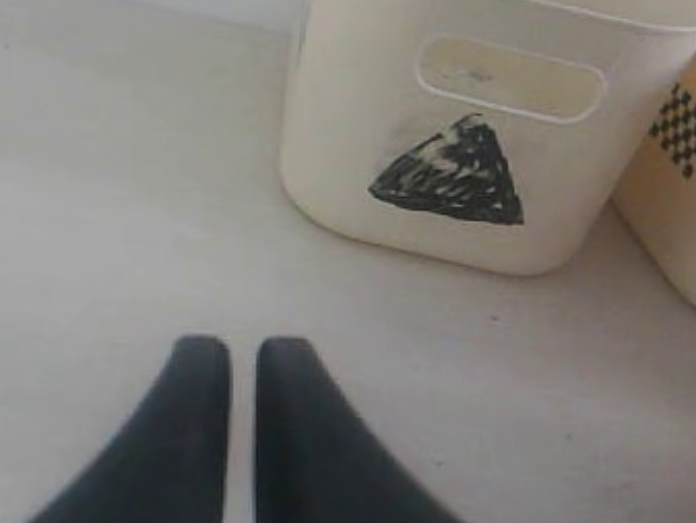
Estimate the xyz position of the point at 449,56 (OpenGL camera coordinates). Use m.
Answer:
(0.044, 0.089, -0.443)

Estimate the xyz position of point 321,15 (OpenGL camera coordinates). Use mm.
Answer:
(-12, 110, -448)

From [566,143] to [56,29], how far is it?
12.69 inches

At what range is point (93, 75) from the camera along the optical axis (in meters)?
0.57

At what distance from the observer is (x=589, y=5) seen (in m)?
0.58

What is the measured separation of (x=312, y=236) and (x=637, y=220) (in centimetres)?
18.9

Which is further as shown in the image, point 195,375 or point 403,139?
point 403,139

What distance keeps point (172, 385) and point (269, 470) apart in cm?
1.2

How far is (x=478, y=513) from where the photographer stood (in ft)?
1.26

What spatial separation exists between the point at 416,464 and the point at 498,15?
0.18 metres

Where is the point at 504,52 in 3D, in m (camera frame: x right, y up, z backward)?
(0.068, 0.091, -0.445)

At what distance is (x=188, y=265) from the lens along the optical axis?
0.45 meters

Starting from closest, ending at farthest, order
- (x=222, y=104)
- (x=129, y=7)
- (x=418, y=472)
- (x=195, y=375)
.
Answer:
(x=195, y=375) < (x=418, y=472) < (x=222, y=104) < (x=129, y=7)

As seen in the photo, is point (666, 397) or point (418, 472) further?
point (666, 397)

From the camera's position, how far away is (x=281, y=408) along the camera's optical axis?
3.84 inches

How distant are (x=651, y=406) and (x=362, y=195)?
15.5 cm

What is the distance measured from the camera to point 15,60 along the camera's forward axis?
21.92 inches

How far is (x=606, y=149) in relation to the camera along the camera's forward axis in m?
0.46

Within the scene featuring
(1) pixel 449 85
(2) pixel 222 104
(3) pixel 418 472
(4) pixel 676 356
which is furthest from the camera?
(2) pixel 222 104

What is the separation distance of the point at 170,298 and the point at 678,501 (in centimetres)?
21.6

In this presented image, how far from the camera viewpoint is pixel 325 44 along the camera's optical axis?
1.478ft

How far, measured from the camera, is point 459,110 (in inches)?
17.35
